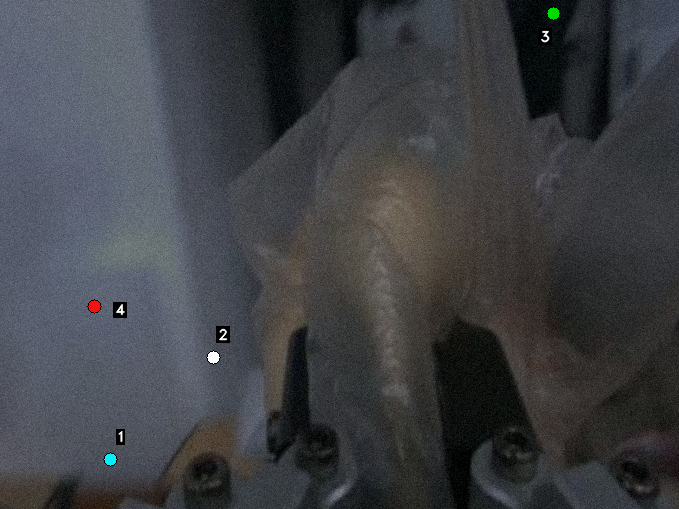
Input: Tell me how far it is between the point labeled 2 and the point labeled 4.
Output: roughly 15.0 cm
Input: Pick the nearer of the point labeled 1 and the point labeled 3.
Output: the point labeled 1
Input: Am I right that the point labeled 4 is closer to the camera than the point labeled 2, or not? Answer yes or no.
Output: yes
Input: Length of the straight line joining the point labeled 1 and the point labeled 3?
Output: roughly 95.4 cm
